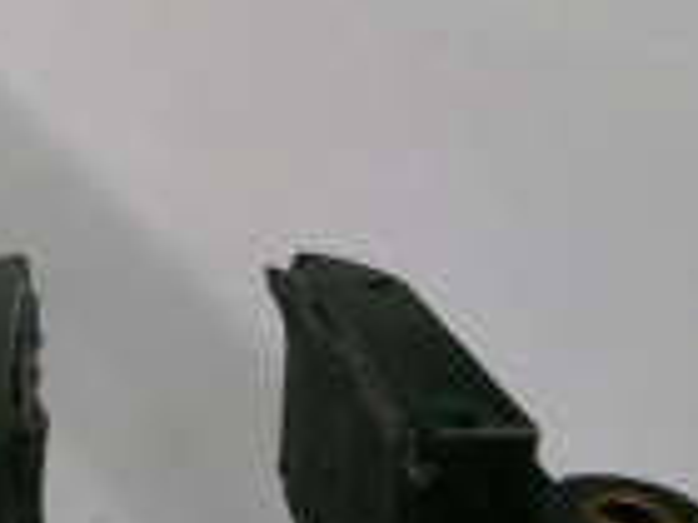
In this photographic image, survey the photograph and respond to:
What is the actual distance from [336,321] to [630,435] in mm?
173

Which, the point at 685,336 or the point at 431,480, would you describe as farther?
the point at 685,336

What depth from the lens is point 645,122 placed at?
30.8cm

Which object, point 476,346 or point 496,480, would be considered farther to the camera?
point 476,346

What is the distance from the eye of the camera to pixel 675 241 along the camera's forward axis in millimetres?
286

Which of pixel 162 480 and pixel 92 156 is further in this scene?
pixel 92 156

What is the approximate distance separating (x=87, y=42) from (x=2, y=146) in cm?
4.5

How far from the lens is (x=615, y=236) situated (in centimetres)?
28.4

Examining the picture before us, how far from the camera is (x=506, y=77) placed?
31.2 centimetres

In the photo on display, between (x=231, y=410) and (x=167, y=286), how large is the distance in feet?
0.119

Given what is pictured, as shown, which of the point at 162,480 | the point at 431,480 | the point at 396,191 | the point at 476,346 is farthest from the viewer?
the point at 396,191

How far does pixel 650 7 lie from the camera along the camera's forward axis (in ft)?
1.103

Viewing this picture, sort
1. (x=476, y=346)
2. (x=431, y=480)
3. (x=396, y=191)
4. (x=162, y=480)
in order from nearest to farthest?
(x=431, y=480) < (x=162, y=480) < (x=476, y=346) < (x=396, y=191)

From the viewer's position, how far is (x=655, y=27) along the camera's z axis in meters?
0.331

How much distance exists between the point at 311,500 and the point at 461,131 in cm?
21.1

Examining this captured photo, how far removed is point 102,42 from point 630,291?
151mm

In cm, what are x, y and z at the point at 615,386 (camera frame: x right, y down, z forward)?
(5.6, 2.7, 25.9)

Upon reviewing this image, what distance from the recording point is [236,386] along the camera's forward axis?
24.5 cm

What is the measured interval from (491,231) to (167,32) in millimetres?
106

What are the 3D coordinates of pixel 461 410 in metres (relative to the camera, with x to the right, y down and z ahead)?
(0.007, 0.010, 0.079)

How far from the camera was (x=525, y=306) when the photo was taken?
26.8 cm

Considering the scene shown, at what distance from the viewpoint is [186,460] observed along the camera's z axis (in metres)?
0.232

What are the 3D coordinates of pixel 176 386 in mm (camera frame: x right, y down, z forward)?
(-39, 28, 242)
